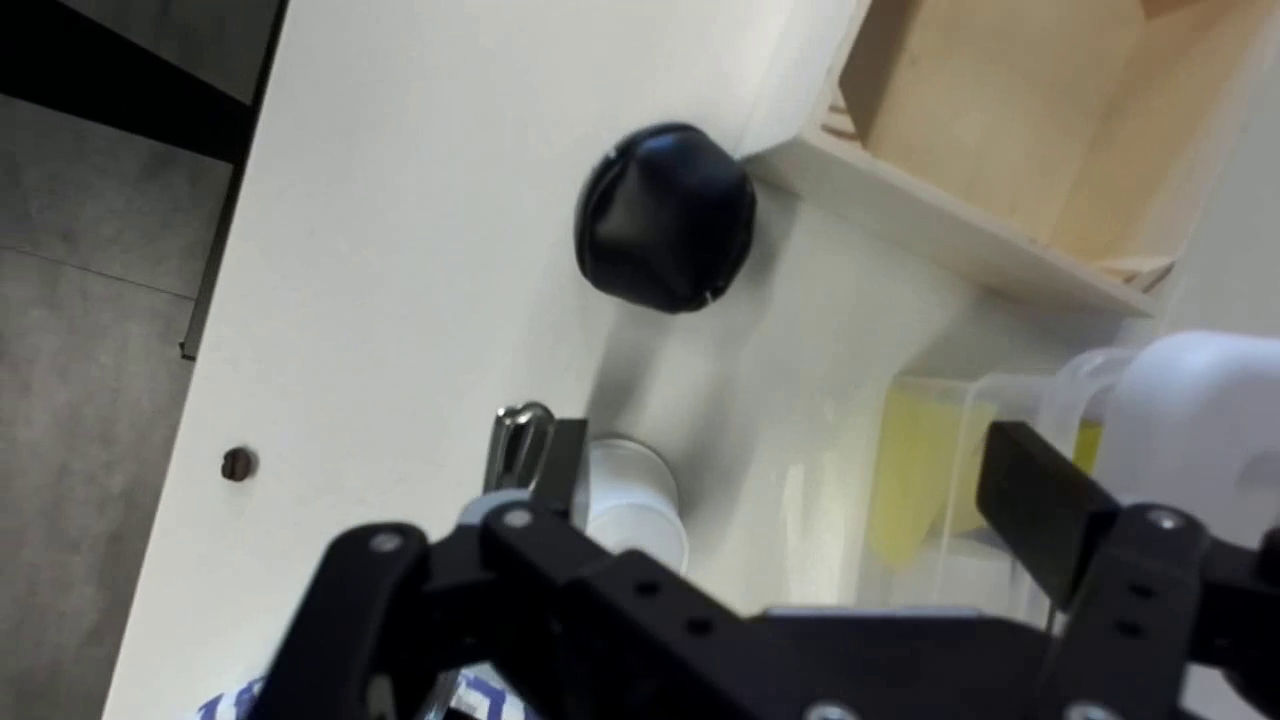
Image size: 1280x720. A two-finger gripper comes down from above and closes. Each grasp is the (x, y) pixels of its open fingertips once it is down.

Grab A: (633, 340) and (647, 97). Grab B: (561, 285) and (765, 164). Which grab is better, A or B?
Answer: A

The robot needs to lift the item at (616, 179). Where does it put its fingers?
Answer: [[629, 101], [668, 340]]

